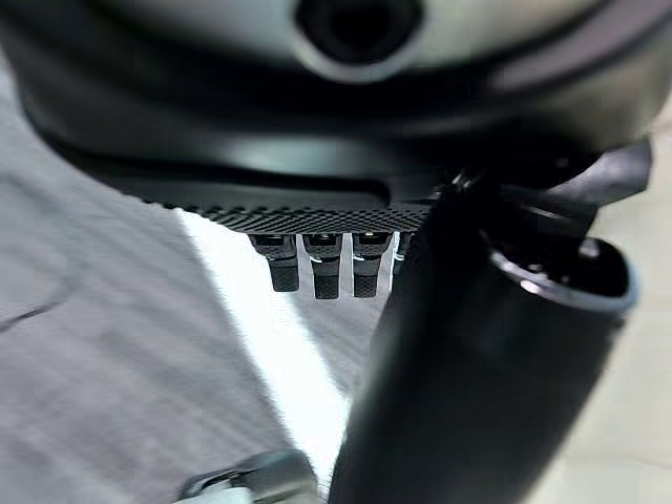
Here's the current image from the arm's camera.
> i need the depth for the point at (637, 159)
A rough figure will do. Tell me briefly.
The camera is 6 cm from the point at (637, 159).
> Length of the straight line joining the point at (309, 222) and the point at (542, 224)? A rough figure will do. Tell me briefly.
About 6 cm, straight-line.
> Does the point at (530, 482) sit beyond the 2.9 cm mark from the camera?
yes
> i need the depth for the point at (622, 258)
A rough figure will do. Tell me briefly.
The depth is 6 cm.
